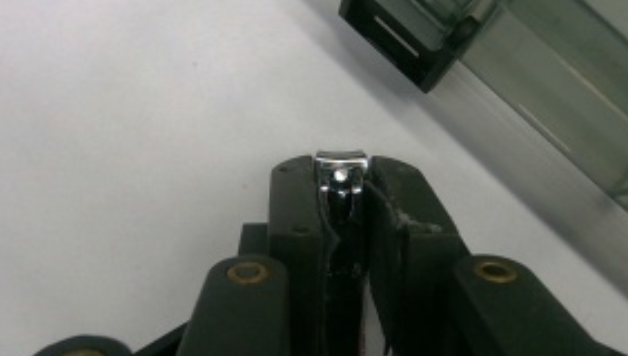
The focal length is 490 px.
Tell me the distance from the viewpoint to the spot at pixel (508, 317). Reply in plain English. Answer: From where the picture was taken, the spot at pixel (508, 317) is about 6.2 cm away.
i need the depth for the spot at pixel (568, 14)
Reply in plain English. Answer: The distance between the lens and the spot at pixel (568, 14) is 7.3 cm.
Checking: how far is the spot at pixel (303, 330) from the spot at pixel (611, 317)? Reply in plain English. Answer: The distance separating the spot at pixel (303, 330) and the spot at pixel (611, 317) is roughly 7.3 cm.
How far is the spot at pixel (105, 250) from me, looking through this camera? Reply in plain English. Answer: Relative to the camera, the spot at pixel (105, 250) sits at a depth of 10.9 cm.
The spot at pixel (303, 330) — depth? Reply in plain English. Answer: The camera depth at the spot at pixel (303, 330) is 7.6 cm.
From this vantage point, how far off is the spot at pixel (542, 319)? Reply in plain English. Answer: The camera is separated from the spot at pixel (542, 319) by 6.2 cm.
What's the distance to the spot at pixel (234, 156) from the camera position? Reply in plain English. Answer: In this image, the depth of the spot at pixel (234, 156) is roughly 11.1 cm.
